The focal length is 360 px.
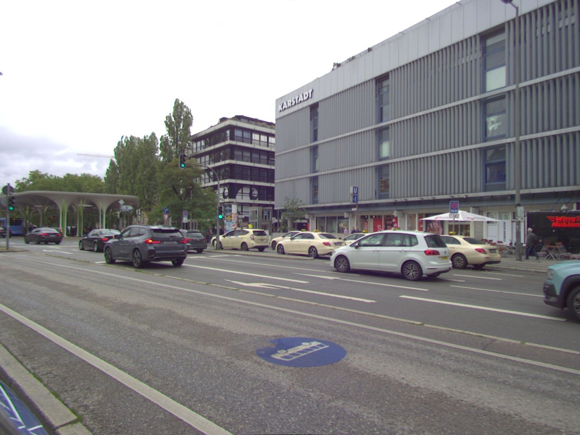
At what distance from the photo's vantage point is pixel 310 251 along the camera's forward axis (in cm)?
1969

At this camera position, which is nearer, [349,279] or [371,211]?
[349,279]

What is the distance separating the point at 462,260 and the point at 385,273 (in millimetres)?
2368

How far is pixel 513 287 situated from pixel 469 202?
22.7m

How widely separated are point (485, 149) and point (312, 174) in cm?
2261

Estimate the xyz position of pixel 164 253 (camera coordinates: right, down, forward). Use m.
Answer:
(-4.35, 1.22, 12.59)

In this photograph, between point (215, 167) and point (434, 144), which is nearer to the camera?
point (434, 144)

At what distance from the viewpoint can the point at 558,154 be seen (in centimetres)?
2529

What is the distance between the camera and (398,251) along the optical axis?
1161cm

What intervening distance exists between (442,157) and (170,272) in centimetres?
2789

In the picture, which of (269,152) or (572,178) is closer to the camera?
(572,178)

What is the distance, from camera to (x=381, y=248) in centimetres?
1212

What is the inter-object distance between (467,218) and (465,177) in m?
7.42

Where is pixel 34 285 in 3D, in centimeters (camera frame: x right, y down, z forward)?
(-615, 159, 875)

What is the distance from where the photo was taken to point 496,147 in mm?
29311

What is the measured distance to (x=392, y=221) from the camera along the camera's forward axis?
3885 cm

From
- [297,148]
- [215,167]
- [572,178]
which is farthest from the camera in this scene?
[215,167]

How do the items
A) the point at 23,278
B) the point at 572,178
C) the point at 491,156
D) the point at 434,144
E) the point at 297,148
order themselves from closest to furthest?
the point at 23,278, the point at 572,178, the point at 491,156, the point at 434,144, the point at 297,148

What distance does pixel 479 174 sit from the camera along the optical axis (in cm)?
2979

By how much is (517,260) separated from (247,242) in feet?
54.2

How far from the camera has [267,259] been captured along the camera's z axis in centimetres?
1988

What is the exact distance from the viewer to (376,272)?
12.1 meters

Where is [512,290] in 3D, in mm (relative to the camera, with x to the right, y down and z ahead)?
(6063, 1941, 9834)
